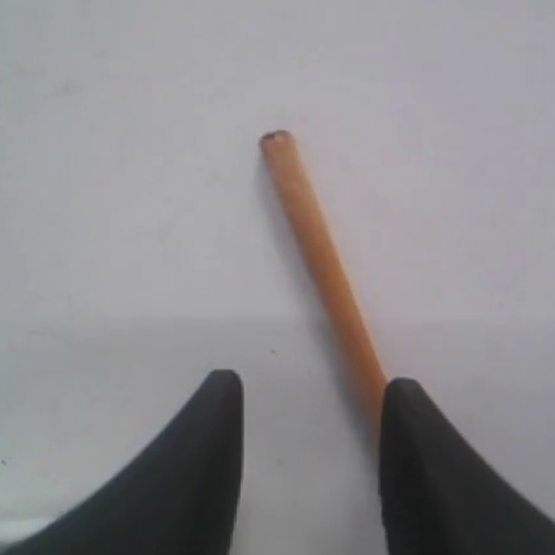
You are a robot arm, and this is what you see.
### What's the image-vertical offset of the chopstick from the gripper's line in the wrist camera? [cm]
2.8cm up in the tool frame.

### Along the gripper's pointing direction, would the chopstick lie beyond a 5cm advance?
No

